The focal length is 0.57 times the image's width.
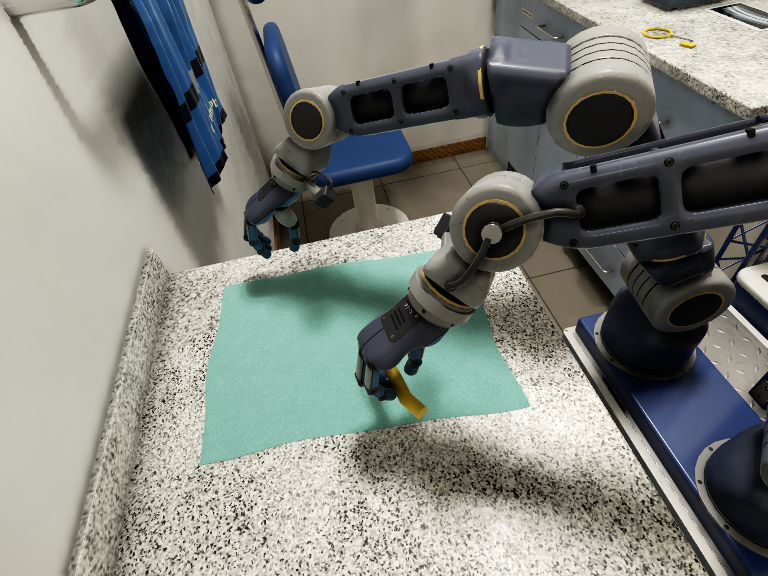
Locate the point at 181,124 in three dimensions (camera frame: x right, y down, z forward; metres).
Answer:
(-0.372, -0.300, 0.824)

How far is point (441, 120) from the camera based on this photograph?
0.494 metres

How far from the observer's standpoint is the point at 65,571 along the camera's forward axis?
41.8 centimetres

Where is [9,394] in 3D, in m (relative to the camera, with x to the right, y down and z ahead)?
(-0.335, 0.095, 0.400)

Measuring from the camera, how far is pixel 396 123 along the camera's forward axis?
51.0 centimetres

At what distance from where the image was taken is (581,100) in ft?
1.412

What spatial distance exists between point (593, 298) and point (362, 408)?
4.896ft

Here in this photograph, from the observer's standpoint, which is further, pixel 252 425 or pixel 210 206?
pixel 210 206

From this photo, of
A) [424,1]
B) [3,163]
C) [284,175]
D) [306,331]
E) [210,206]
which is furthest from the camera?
[424,1]

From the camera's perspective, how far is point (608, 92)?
418 millimetres

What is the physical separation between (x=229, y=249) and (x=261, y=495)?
0.893 meters

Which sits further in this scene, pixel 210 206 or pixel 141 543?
pixel 210 206

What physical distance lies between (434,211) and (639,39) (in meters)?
1.828

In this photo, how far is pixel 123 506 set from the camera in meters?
0.506

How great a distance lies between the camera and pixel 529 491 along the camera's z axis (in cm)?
47.7

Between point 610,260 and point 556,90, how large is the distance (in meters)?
1.341

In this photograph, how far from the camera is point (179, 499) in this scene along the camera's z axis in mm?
512

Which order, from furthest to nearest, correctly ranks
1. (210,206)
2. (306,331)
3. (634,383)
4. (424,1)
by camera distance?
1. (424,1)
2. (210,206)
3. (634,383)
4. (306,331)

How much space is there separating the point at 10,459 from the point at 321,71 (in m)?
2.113

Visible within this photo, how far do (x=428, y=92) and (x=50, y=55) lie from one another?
0.507 meters

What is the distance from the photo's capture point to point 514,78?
441mm

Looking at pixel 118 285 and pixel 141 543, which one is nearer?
pixel 141 543

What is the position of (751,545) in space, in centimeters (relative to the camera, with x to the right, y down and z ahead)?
(46.6, 32.7, 56.9)
